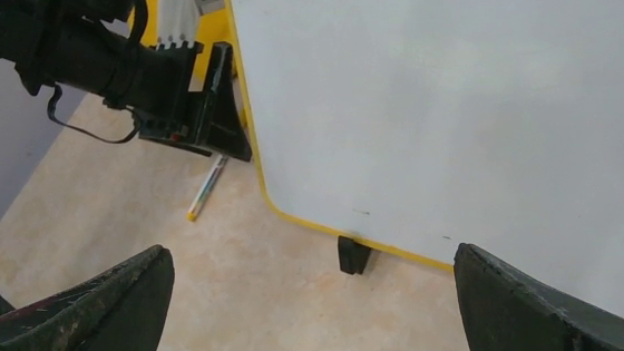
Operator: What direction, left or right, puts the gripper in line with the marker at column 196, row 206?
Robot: From what I can see, left.
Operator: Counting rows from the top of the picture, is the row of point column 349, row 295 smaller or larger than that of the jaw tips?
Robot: The row number is larger for point column 349, row 295.
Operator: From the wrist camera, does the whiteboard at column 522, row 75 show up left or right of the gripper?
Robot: That's right.
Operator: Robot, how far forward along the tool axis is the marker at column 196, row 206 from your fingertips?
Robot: Looks like 23.9 cm.
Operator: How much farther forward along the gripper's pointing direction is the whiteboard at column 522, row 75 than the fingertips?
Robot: 12.7 cm.
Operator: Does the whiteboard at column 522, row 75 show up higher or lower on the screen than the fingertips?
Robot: In the photo, the whiteboard at column 522, row 75 appears higher than the fingertips.
